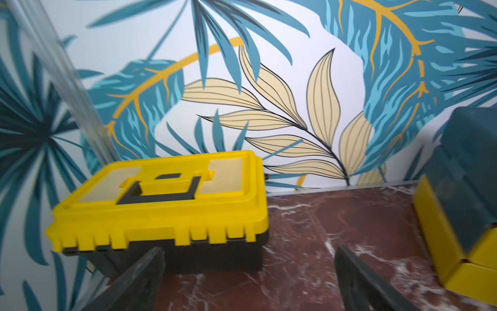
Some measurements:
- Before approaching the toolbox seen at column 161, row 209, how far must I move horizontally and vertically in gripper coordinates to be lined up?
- 12.8 centimetres left, 9.6 centimetres down
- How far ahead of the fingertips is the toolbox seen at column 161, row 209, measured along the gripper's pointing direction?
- approximately 13.3 centimetres
